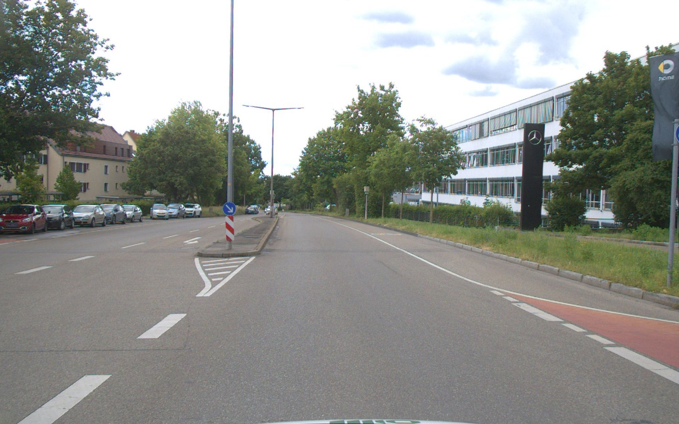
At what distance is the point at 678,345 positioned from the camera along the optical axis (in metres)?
6.59

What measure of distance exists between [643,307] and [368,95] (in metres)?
49.9

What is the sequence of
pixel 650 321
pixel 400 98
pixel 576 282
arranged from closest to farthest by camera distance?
1. pixel 650 321
2. pixel 576 282
3. pixel 400 98

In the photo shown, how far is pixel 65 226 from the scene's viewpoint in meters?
34.4

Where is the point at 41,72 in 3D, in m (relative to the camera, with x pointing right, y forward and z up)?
(-15.19, 28.54, 6.47)

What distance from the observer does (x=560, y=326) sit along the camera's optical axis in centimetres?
762

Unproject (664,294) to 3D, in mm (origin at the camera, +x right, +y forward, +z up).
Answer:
(5246, 9384, -1352)

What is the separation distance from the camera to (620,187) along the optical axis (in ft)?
91.5

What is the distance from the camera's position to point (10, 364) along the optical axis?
5.72m

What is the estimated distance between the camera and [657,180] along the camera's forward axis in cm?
2664

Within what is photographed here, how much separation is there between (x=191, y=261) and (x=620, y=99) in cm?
2596

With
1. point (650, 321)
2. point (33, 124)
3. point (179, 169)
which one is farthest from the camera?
point (179, 169)

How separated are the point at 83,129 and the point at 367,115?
2901 cm

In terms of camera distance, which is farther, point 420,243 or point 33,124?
point 33,124

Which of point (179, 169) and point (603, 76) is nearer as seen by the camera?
point (603, 76)

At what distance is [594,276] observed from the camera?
459 inches

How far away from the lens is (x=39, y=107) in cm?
3196

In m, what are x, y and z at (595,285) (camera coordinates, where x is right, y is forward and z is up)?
(5.01, 11.41, -1.47)

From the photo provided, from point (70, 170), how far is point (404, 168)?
4771 centimetres

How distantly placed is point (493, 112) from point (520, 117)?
348 inches

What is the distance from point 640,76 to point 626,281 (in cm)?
2325

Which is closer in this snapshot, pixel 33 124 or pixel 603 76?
pixel 33 124

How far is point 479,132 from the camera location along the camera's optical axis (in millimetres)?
77245
